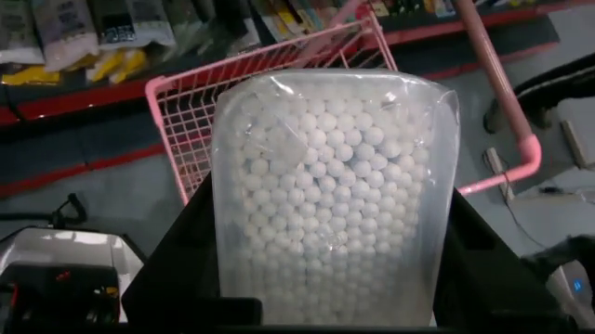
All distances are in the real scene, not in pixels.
> How far off is pixel (33,66) from pixel (468,81)?
Somewhere around 171 centimeters.
> How far off is pixel (551,213) from pixel (138,229)?
Somewhere around 197 centimeters.
> How far off is pixel (55,67) from pixel (480,77)?
Somewhere around 175 centimeters.
> depth of pixel (551,213)
Depth: 160 centimeters.
> What margin of depth does pixel (561,160) have over pixel (55,67)?
That's about 103 centimeters.
> Report the depth value at pixel (480,77).
Around 156 centimeters.
> Quick one: pixel (468,81) or pixel (33,66), which is farther out from the camera?
The farther one is pixel (468,81).
